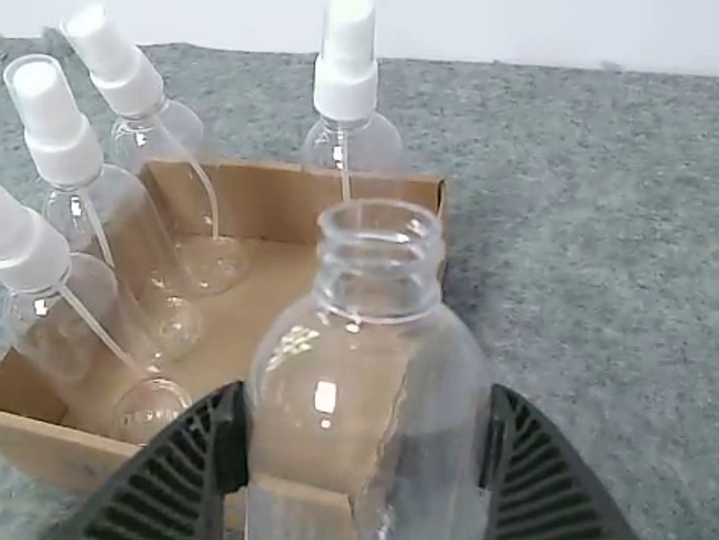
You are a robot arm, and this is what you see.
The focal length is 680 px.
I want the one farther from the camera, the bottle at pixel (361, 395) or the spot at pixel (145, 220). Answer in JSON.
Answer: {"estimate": "spot at pixel (145, 220)"}
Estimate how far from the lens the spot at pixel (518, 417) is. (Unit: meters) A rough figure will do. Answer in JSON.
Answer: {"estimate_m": 0.12}
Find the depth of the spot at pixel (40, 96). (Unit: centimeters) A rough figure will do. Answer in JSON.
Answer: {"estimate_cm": 24}
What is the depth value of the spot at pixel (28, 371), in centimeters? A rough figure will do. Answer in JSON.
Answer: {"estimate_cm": 28}
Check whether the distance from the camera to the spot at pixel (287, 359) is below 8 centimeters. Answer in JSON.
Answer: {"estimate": false}
